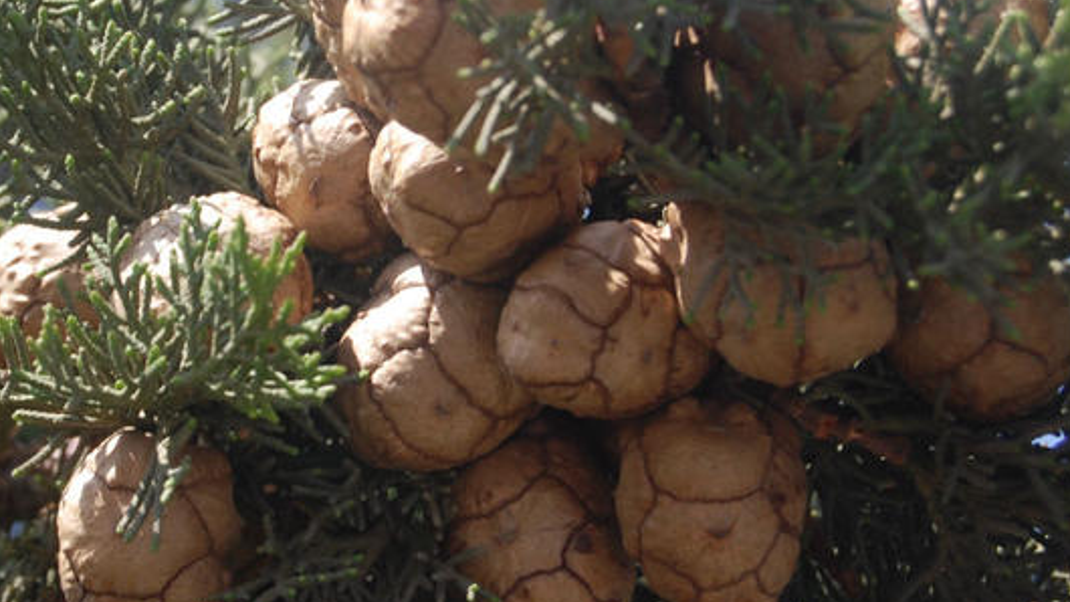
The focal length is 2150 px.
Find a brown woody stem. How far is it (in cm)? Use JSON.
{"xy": [840, 429], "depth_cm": 29.6}
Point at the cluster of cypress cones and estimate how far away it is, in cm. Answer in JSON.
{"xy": [552, 299], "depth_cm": 28.2}
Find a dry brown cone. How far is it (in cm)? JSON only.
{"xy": [540, 546], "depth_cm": 29.1}
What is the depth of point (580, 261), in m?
0.284
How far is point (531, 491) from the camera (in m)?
0.294
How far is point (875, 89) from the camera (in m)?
0.275
